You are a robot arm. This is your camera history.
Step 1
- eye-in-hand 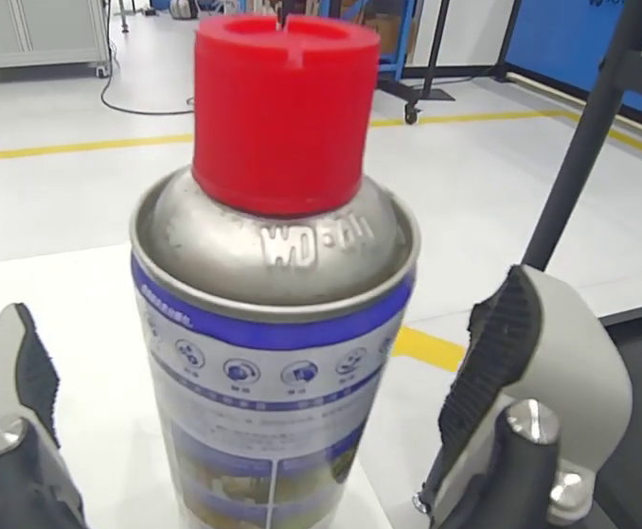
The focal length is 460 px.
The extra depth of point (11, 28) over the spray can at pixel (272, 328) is 2651 millimeters.
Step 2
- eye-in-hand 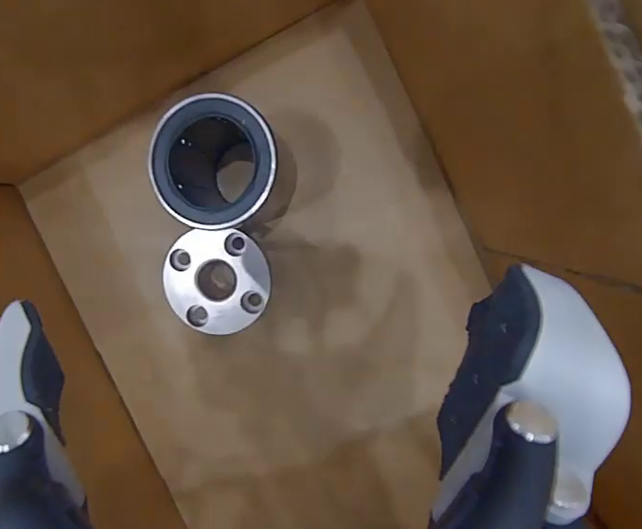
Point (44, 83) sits 167 millimeters from the camera.
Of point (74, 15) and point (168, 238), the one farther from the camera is point (168, 238).
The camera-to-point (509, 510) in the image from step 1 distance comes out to 67 millimeters.
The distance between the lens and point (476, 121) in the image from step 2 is 158 millimeters.
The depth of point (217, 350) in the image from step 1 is 84 millimeters.
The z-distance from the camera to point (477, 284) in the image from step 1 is 1347 millimeters.
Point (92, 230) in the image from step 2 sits 246 millimeters from the camera.
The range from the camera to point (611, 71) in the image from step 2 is 81 millimeters.
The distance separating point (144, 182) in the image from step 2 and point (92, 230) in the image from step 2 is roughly 43 millimeters.
